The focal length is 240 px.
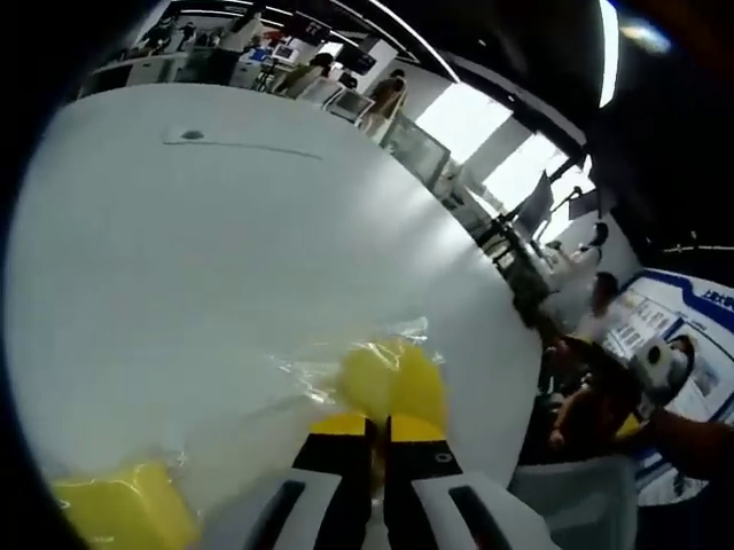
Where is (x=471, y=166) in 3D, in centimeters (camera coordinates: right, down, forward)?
(167.0, -231.5, 370.0)

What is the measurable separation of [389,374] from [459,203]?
7.197 ft

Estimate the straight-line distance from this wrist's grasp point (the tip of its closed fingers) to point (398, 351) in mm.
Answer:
25

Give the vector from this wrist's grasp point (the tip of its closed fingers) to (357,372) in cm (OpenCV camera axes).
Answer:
(-0.8, -1.3, -1.2)

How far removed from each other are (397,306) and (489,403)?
16.2 centimetres

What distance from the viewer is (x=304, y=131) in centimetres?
44.9

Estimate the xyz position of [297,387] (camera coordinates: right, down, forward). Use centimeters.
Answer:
(-5.1, 5.8, 13.9)

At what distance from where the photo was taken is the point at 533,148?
2.94 m

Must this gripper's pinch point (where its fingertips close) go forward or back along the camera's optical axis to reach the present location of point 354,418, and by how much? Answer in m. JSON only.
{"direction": "back", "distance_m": 0.028}

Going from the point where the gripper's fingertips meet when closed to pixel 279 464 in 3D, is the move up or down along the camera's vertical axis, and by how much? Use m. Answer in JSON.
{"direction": "down", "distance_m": 0.043}

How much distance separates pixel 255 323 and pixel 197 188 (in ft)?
0.53

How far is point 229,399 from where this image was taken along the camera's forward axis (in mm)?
108

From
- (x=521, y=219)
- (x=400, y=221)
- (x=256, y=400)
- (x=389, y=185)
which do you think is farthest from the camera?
(x=521, y=219)

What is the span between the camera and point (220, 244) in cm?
16.3

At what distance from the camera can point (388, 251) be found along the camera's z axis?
312mm

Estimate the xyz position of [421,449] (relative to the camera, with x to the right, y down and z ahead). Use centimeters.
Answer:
(1.5, 5.4, 7.2)

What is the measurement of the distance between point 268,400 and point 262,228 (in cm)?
15.3

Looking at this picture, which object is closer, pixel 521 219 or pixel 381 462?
pixel 381 462

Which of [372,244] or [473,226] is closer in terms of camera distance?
[372,244]

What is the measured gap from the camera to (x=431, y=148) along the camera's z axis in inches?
45.78

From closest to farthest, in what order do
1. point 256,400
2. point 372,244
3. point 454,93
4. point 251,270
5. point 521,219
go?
point 256,400 → point 251,270 → point 372,244 → point 521,219 → point 454,93

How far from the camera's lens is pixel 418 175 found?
1.24 metres

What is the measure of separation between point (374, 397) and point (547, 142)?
15.377 feet

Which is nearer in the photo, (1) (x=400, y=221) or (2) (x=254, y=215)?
(2) (x=254, y=215)

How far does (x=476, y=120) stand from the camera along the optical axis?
3.38 metres

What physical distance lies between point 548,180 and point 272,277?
2.852ft

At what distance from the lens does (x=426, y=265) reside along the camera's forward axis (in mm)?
358
